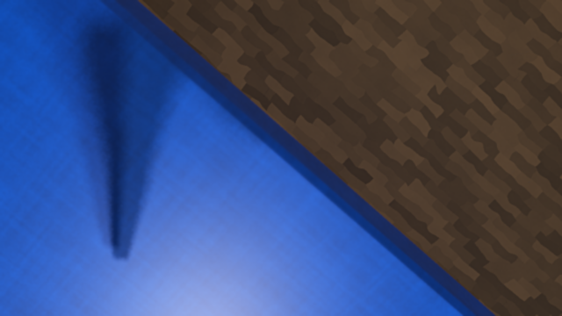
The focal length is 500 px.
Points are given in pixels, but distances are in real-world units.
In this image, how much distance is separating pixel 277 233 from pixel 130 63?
0.055 m

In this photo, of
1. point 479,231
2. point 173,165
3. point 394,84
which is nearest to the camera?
point 173,165

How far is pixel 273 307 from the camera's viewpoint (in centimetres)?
13.2

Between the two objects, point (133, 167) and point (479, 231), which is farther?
point (479, 231)

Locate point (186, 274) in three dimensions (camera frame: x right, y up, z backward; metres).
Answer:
(-0.025, -0.030, -0.130)

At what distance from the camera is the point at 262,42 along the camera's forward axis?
909mm

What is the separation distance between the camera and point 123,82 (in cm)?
11.8

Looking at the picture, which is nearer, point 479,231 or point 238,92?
point 238,92

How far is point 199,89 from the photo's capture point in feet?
0.389

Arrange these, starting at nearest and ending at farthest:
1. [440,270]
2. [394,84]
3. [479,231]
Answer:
[440,270] → [394,84] → [479,231]

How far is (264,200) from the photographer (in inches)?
4.93

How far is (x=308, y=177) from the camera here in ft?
0.408

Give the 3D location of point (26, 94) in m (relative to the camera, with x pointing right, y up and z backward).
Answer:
(-0.061, 0.015, -0.119)

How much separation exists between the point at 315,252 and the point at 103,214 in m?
0.055

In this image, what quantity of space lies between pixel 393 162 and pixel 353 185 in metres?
0.089

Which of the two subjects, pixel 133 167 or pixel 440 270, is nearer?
pixel 133 167

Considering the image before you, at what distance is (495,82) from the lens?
924 mm

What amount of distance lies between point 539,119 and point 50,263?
983 millimetres

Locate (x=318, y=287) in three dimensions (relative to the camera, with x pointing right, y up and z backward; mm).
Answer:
(10, -34, -131)

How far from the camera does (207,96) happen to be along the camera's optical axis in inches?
4.69

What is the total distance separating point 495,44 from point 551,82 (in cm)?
12.8

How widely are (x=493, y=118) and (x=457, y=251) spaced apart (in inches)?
10.74

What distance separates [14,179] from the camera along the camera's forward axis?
12.4 centimetres
